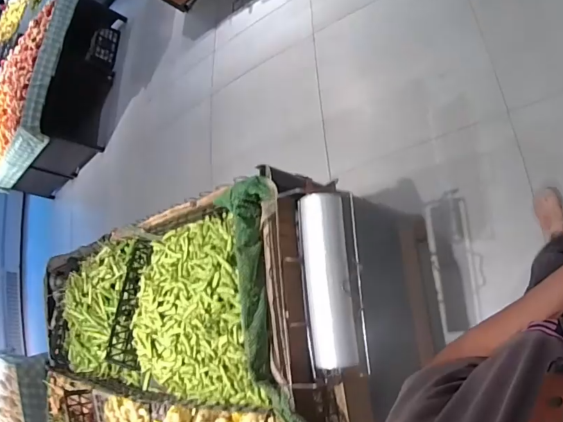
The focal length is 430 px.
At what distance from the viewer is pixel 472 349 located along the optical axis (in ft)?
1.229

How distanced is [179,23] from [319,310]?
311.6cm

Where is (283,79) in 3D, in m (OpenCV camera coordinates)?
(-0.012, -0.700, 2.240)

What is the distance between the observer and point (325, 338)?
0.828m

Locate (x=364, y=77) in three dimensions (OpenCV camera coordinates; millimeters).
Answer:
(364, -615, 1872)

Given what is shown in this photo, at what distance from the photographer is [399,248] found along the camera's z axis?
1.332 meters

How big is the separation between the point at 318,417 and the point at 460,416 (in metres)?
0.729

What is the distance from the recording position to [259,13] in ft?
8.179

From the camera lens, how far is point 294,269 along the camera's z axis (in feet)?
2.958

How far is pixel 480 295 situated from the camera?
136.1cm

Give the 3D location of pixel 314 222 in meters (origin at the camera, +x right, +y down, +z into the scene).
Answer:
(0.070, 0.024, 0.898)

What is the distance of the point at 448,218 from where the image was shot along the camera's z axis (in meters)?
1.504

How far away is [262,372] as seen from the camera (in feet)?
2.763

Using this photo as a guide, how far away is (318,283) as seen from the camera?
0.857 metres
